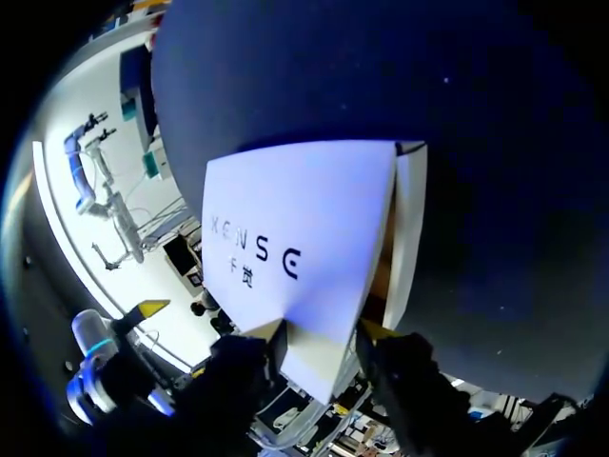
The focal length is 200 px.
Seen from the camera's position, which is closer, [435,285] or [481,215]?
[481,215]

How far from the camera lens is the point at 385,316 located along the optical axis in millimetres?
109

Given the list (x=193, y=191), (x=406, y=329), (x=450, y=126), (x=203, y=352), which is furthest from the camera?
(x=203, y=352)

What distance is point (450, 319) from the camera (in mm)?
131

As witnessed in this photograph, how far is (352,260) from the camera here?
83mm

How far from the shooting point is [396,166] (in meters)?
0.069

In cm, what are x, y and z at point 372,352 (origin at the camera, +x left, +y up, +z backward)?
(-2.4, -4.8, -7.6)

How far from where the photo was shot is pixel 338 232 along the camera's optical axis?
0.086 metres

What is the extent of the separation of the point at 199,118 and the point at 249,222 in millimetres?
233

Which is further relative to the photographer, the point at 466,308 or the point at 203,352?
the point at 203,352

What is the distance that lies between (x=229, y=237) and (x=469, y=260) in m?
0.177

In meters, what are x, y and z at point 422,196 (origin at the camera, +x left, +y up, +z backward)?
(-0.053, 0.024, -0.090)

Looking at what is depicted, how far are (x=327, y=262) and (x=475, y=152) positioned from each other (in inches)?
3.65

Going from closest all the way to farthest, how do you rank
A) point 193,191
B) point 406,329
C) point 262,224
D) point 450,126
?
1. point 450,126
2. point 262,224
3. point 406,329
4. point 193,191

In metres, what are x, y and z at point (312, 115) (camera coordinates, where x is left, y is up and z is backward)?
(0.004, 0.087, -0.116)

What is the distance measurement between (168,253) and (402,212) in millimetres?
2013

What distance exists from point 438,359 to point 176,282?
11.250ft

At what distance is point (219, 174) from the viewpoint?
16.3 cm

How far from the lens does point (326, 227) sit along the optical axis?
3.53 inches

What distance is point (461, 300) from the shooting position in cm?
11.6

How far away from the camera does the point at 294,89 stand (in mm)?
109

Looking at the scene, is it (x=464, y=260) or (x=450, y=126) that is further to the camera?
(x=464, y=260)

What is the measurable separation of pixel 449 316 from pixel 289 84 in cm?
21.8
